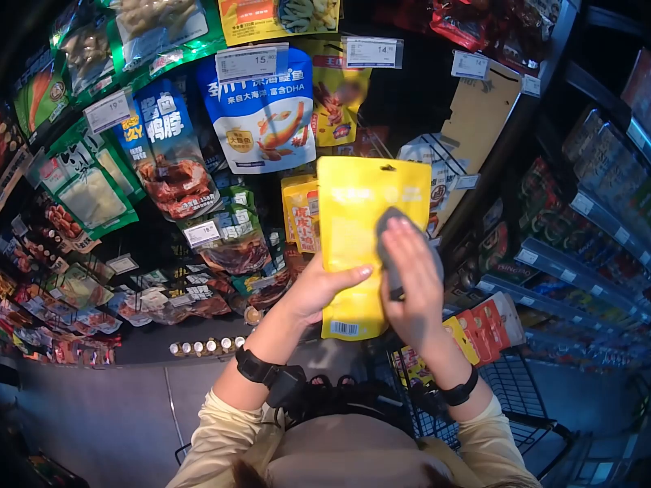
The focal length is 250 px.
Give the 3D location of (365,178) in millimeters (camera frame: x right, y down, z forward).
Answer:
(44, -73, 270)

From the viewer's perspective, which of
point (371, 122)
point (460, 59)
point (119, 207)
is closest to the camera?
point (460, 59)

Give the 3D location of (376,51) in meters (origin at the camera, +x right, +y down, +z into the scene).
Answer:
(0.057, -0.232, 0.230)

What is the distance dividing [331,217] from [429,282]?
13.3cm

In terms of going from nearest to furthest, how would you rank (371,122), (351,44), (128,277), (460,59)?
1. (351,44)
2. (460,59)
3. (371,122)
4. (128,277)

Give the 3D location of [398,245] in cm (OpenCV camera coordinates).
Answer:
(8.1, 0.1, 26.8)

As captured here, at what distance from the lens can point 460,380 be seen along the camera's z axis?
268mm

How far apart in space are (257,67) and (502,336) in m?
0.859

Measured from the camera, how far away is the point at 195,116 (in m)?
0.397

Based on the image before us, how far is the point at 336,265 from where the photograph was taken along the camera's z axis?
0.305 metres

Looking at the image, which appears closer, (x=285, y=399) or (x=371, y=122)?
(x=285, y=399)

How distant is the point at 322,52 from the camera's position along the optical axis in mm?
357

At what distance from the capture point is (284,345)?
306 millimetres

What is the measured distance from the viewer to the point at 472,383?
0.270m

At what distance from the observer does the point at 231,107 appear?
330mm

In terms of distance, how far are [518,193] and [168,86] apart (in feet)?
2.986

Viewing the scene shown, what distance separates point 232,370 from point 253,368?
0.113 ft

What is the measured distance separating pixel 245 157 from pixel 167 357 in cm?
148.8

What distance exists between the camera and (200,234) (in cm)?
43.3

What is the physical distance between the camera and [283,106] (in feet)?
1.142

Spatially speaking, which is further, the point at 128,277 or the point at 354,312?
the point at 128,277

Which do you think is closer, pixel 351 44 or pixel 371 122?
pixel 351 44

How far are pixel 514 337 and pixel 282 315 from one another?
0.686m
